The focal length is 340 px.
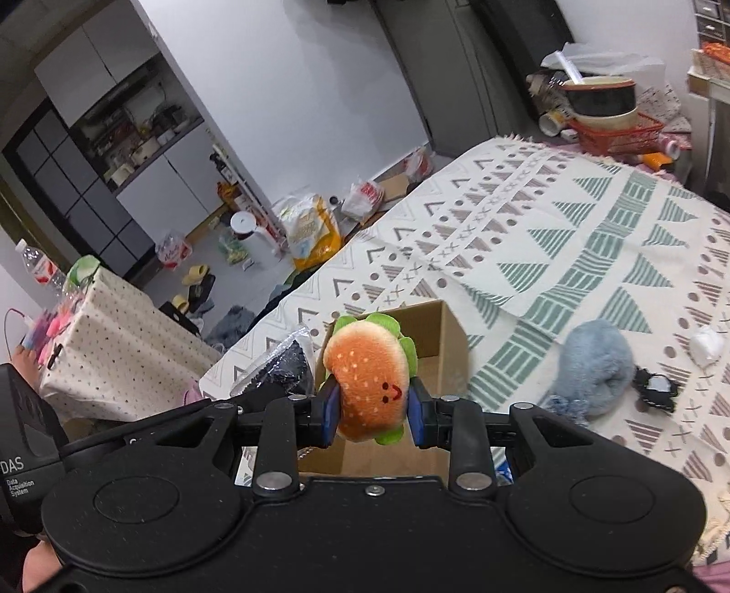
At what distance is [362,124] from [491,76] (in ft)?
2.96

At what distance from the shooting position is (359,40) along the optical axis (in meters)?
1.22

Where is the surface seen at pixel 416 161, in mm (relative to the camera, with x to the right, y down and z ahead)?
(201, -674, 1557)

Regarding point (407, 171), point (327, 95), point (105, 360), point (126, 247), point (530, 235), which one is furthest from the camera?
point (126, 247)

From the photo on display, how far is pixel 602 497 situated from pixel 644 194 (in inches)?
23.57

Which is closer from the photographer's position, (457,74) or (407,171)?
(457,74)

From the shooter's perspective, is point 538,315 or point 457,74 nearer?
point 538,315

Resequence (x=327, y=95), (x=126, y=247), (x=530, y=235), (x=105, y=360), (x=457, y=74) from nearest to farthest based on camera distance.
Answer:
(x=530, y=235), (x=105, y=360), (x=457, y=74), (x=327, y=95), (x=126, y=247)

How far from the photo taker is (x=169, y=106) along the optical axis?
6.437 feet

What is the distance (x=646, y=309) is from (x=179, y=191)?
8.646ft

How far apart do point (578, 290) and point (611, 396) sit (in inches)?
6.49

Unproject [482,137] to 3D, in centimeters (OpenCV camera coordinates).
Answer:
(48.8, -74.0, 136.7)

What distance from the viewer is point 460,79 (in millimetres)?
1190

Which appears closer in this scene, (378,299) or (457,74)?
(378,299)

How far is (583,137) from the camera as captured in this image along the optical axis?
0.53 metres

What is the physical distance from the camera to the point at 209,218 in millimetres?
2324

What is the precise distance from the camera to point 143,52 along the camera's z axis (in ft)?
4.92

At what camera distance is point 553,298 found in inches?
15.04

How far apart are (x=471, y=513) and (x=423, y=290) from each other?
459 mm

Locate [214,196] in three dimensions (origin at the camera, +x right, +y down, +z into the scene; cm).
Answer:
(-119.9, -77.0, 226.0)

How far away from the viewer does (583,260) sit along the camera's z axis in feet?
1.34

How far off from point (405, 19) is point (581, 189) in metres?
1.22

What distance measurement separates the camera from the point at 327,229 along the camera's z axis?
1.39 meters
